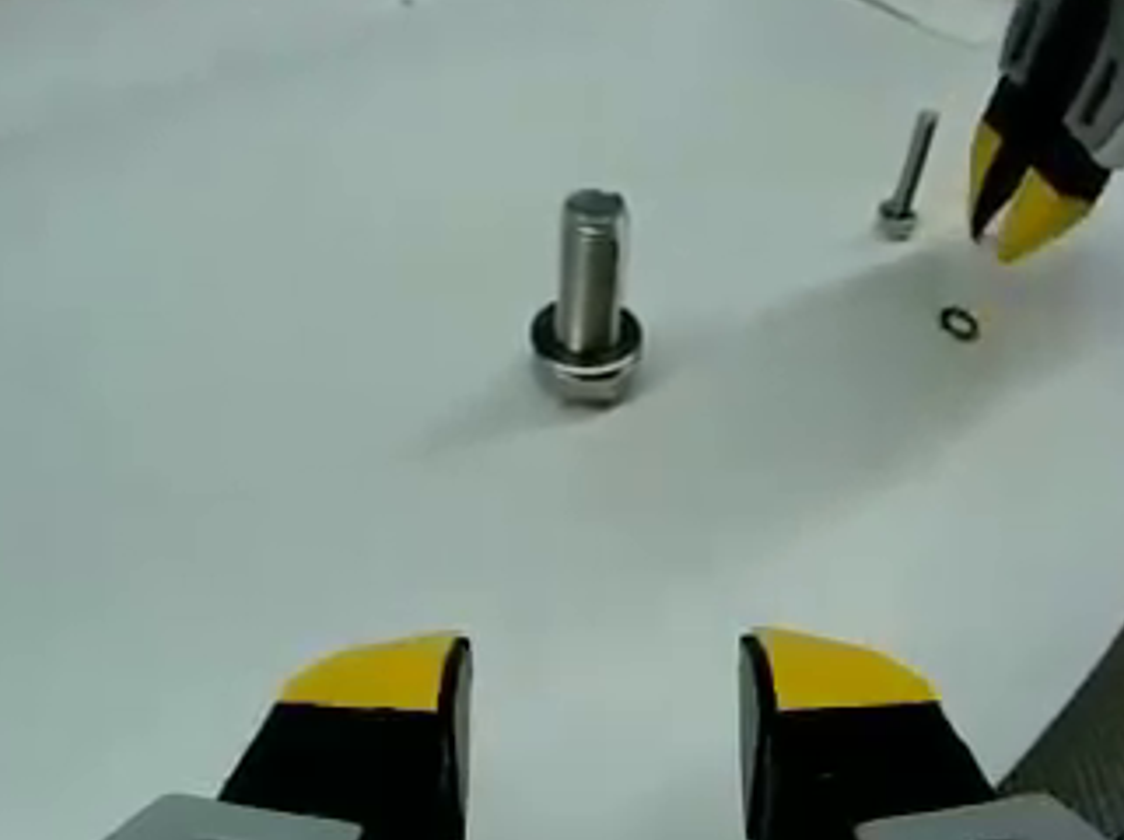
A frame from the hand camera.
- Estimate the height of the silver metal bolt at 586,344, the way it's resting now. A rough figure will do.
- Its top is 3 inches up.
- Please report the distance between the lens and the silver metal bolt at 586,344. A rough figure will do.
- Somewhere near 9 inches.
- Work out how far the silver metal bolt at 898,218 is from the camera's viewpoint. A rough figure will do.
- It's roughly 13 inches from the lens.
